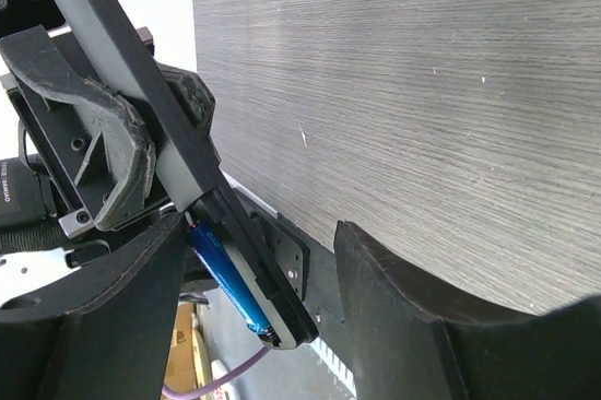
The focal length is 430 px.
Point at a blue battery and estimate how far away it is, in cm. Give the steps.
Position in the image: (204, 240)
Edges: (193, 226), (266, 335)
Size in pixels = √((266 − 193)² + (335 − 226)²) = 131 px
Physical size ≈ 4.4 cm
Depth = focal length × physical size ÷ size in pixels = 430 × 4.4 ÷ 131 = 14.4 cm
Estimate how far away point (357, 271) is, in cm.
11.3
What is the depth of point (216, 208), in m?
0.131
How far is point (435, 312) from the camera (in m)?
0.069
